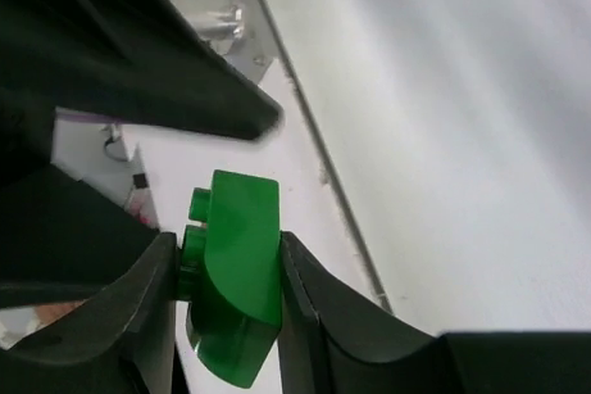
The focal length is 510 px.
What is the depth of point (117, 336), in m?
0.074
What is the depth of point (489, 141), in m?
0.280
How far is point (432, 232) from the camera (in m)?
0.327
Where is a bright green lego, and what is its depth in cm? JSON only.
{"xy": [236, 277], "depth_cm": 11.7}
